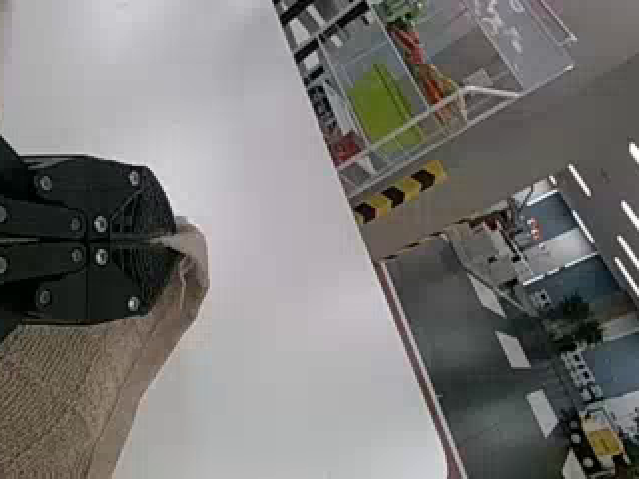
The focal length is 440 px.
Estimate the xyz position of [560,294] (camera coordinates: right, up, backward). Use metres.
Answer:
(4.898, -1.119, -8.747)

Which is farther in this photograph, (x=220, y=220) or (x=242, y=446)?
(x=220, y=220)

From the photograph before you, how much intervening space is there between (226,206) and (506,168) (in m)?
2.450

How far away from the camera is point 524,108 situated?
213.6 centimetres

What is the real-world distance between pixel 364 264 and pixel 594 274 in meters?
9.625

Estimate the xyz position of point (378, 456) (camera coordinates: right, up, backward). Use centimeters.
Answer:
(5.1, -18.7, -37.3)

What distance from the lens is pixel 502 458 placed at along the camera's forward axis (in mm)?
3551

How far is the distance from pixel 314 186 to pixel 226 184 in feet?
0.637

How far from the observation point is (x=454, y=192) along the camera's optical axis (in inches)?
101.13

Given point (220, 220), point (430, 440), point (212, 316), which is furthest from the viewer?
point (430, 440)

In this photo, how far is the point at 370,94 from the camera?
183.1 cm

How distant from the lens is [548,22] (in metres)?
1.993

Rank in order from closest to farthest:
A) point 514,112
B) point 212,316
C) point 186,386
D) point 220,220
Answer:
1. point 186,386
2. point 212,316
3. point 220,220
4. point 514,112

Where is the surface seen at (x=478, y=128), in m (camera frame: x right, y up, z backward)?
(0.824, 0.576, -2.237)

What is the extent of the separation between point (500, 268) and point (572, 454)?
3.077 m

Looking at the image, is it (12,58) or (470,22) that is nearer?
(12,58)

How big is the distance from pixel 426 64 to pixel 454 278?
423.7cm

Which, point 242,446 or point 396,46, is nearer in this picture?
point 242,446

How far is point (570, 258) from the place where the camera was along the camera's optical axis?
8438 millimetres

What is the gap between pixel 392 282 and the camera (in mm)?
3377

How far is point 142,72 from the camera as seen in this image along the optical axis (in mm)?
363

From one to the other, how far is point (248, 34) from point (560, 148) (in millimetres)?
2339

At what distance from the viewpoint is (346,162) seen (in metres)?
1.768
